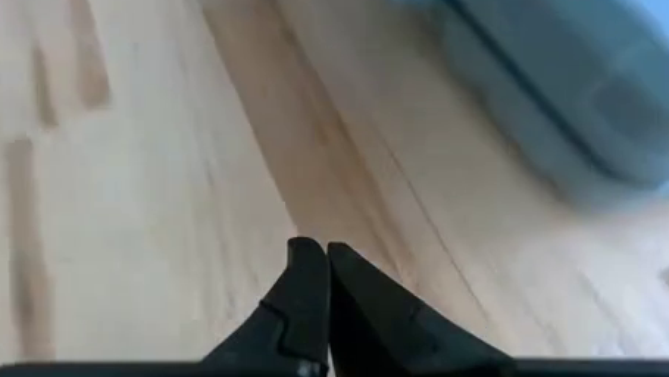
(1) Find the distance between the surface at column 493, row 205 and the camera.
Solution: 153 mm
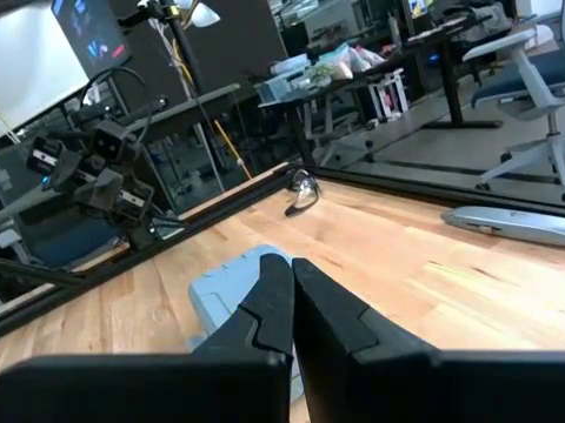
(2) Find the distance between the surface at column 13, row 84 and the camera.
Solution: 2843 mm
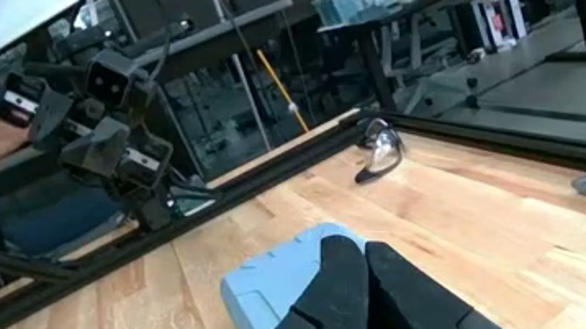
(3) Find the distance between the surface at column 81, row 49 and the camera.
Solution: 617 mm
